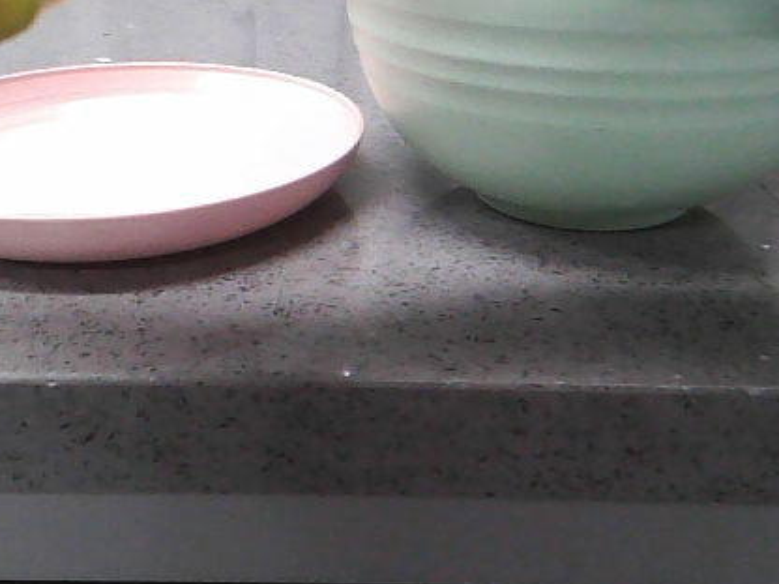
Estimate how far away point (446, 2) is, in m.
0.28
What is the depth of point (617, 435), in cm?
25.5
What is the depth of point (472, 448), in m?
0.26
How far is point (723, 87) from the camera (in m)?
0.27
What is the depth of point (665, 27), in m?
0.26
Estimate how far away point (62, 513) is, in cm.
29.4
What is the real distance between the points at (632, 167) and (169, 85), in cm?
25.6
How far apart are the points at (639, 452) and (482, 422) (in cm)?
4.6
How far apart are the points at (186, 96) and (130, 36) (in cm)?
44.1
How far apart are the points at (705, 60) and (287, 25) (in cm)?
62.7
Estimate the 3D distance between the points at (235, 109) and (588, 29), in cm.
22.9
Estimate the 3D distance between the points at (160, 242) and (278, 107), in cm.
16.4
